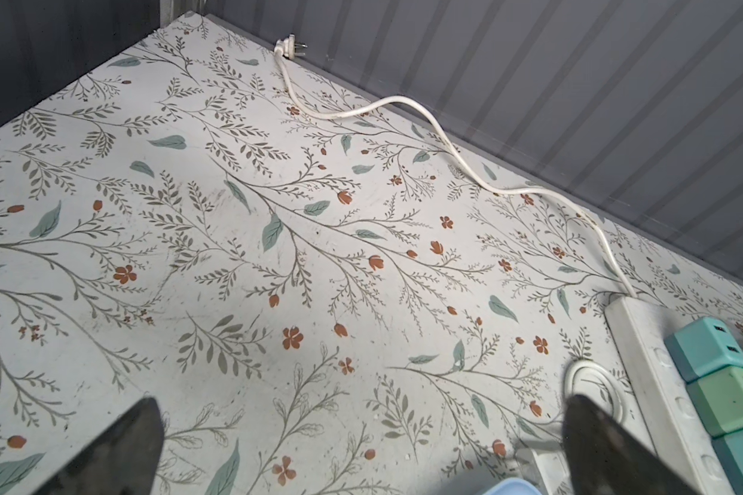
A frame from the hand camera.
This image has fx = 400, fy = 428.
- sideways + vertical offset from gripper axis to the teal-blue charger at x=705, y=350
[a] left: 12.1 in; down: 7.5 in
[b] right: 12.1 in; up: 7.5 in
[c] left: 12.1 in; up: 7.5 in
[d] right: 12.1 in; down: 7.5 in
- d
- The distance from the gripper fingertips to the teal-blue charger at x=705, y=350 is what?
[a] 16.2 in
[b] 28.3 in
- a
